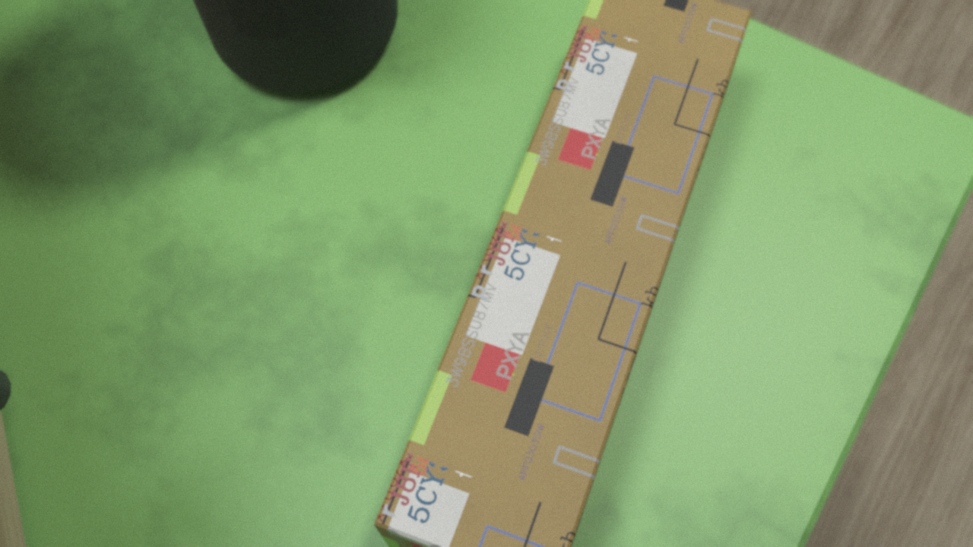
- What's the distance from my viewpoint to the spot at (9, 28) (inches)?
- 14.3 in
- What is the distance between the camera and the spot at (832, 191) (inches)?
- 13.1 in
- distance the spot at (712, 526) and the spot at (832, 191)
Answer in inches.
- 4.3 in
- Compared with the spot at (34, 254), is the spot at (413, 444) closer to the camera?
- Yes
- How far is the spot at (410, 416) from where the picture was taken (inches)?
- 12.1 in
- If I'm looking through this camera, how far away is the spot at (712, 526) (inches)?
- 11.6 in
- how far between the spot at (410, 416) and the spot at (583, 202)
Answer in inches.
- 3.1 in
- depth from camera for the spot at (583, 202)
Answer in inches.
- 11.5 in
